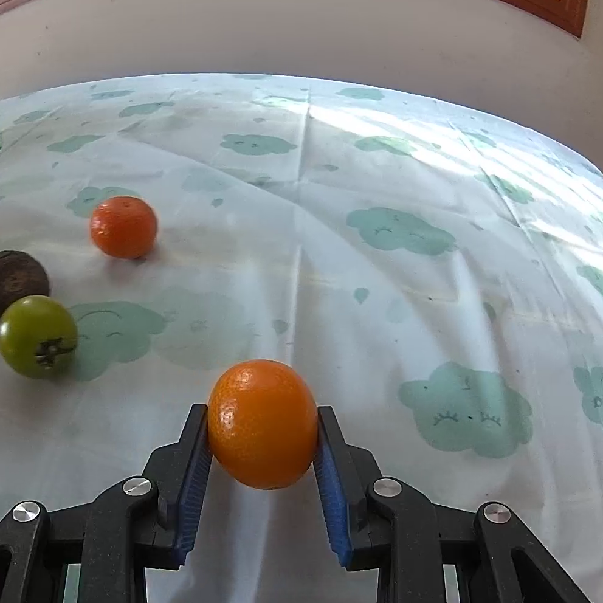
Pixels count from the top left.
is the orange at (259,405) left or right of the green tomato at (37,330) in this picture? right
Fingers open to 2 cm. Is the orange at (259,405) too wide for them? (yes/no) yes
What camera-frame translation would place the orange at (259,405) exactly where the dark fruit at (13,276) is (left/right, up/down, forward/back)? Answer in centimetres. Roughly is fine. left: 12 cm, up: 5 cm, forward: 6 cm
